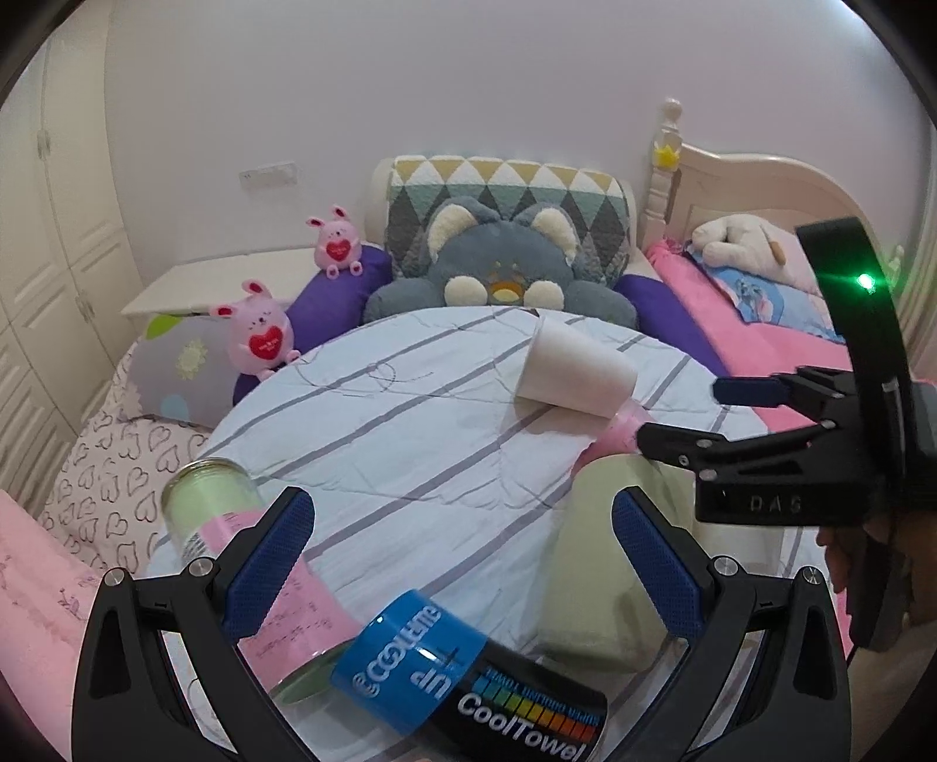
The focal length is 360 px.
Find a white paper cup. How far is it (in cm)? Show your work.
Pixel: (574, 371)
Edge pixels: (569, 408), (591, 337)
Apparent size = sqrt((591 - 569)^2 + (408 - 337)^2) = 74 px
Physical size: about 5.6 cm
Depth = focal length * physical size / apparent size = 360 * 5.6 / 74 = 27.2 cm
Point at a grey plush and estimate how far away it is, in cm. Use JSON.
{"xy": [496, 249], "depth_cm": 77.5}
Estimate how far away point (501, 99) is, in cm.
78.6
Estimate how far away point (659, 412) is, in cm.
28.5
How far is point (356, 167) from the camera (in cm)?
96.0
